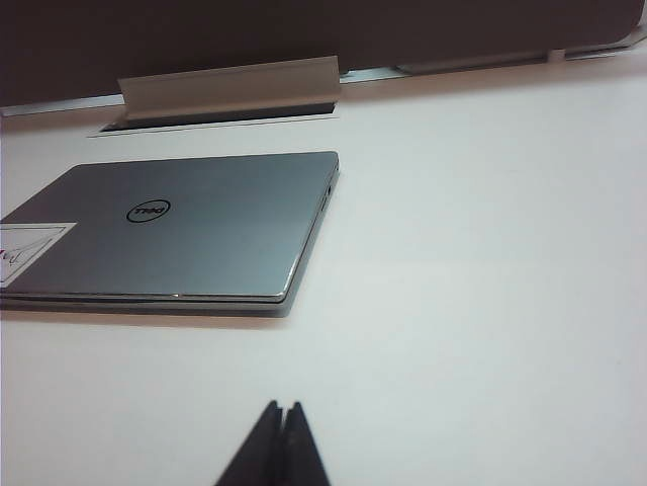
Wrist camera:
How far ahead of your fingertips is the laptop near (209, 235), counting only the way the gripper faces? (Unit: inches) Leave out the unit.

10.3

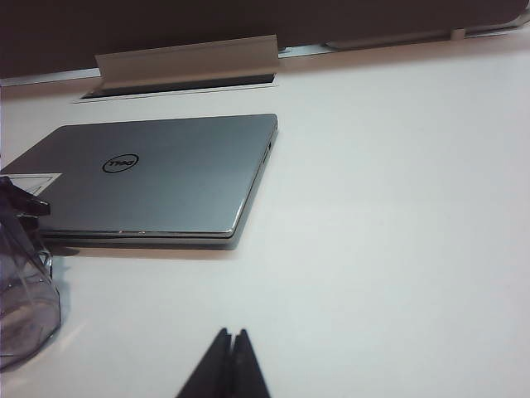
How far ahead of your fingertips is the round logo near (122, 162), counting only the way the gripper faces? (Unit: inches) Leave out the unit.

12.6

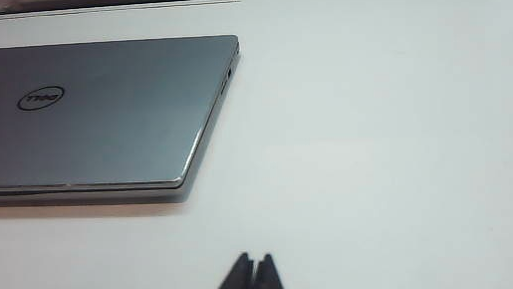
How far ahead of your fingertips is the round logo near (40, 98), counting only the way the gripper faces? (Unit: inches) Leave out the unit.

11.1

